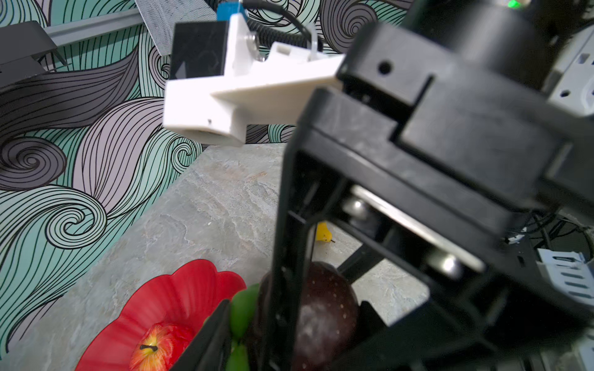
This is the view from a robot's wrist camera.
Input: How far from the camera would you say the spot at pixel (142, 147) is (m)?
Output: 0.611
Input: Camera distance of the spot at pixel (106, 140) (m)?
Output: 0.534
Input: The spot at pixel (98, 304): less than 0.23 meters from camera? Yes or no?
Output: No.
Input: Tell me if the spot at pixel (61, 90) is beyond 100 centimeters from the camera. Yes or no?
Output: No.
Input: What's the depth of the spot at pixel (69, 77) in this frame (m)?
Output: 0.466
